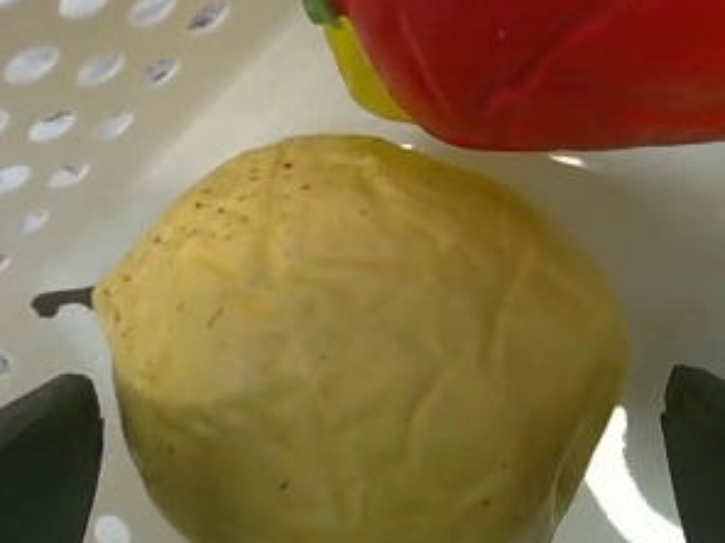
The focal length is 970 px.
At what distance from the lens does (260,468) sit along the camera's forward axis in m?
0.123

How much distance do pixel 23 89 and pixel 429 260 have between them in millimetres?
77

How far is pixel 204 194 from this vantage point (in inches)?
5.31

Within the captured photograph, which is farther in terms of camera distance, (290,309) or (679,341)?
(679,341)

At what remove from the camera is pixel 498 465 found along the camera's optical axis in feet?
0.386

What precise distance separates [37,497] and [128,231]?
96 millimetres

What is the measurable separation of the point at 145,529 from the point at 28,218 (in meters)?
0.072

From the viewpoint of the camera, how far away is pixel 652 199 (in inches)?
6.54

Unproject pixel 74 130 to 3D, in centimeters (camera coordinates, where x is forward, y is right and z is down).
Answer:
(17.7, -5.2, -2.5)

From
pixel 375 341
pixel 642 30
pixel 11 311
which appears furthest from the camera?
pixel 11 311

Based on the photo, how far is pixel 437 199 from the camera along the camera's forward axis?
0.410 feet

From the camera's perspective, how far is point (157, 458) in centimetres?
13.4

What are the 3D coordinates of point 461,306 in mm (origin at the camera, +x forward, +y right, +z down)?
(119, 12, 4)

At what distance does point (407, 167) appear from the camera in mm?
130

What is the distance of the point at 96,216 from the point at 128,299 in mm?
79

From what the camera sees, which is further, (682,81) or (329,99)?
(329,99)

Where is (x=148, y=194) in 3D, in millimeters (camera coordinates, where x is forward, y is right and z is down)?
(211, -46, -17)

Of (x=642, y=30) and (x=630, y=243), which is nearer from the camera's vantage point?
(x=642, y=30)

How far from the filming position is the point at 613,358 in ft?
0.426

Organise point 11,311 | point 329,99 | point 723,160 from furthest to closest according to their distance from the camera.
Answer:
point 11,311, point 329,99, point 723,160

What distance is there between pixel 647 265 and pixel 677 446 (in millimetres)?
38

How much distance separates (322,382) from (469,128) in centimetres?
3.8

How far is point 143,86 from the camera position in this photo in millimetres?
177
